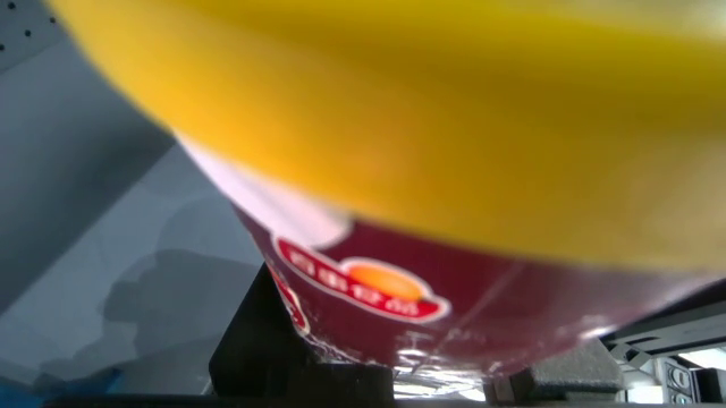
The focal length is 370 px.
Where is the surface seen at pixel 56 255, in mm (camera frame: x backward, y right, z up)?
(-240, -200, -30)

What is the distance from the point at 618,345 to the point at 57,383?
393 millimetres

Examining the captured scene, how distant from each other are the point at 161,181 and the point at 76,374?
14.2cm

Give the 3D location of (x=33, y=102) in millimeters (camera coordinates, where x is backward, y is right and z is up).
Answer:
(-299, -269, 88)

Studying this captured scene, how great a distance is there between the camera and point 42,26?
1.039ft

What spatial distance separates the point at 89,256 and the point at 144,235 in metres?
0.04

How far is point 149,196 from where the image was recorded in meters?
0.28

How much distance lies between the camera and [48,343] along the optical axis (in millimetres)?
211

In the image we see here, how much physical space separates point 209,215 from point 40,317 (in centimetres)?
11.5

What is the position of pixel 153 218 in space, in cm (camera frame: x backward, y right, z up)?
(-27.1, -15.4, -0.6)

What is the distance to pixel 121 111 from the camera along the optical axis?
0.32m

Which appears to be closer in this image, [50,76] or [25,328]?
[25,328]

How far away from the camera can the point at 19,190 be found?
25.8 centimetres

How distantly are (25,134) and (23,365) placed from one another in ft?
0.59

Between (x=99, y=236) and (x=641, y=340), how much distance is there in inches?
16.22

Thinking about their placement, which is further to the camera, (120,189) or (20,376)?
(120,189)

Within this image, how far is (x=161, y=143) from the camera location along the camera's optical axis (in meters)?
0.31

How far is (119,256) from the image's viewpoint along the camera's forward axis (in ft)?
0.82

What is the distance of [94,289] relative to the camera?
9.20 inches

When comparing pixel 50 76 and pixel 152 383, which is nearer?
pixel 152 383

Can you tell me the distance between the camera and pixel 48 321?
0.22 meters
